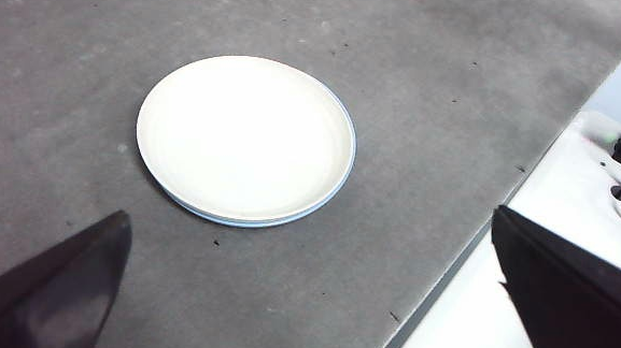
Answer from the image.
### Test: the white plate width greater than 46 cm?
no

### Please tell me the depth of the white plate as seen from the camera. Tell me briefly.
Seen from the camera, the white plate lies at a depth of 48.9 cm.

